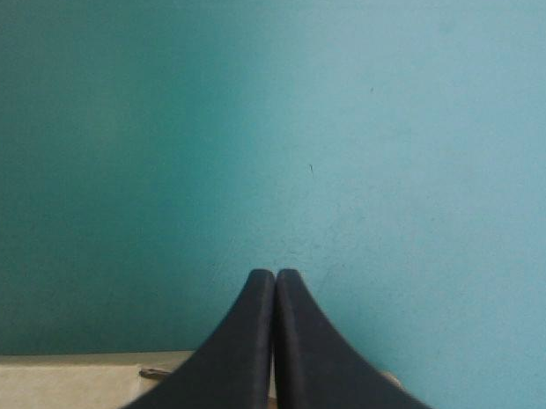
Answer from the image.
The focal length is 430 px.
Prompt: Can you tell if the point at [139, 175] is more than 22 centimetres away from the camera? Answer yes or no.
Response: yes

Prompt: the depth at the point at [230, 83]?
Response: 40.4 centimetres

Prompt: Depth estimate for the point at [85, 229], please.
Response: 39.0 centimetres

Prompt: Distance from the bare cover seen at [341, 127] to the point at [139, 175]?
Response: 18.6 centimetres

Prompt: So which is further, the point at [335, 25] or the point at [424, 317]?
Response: the point at [335, 25]

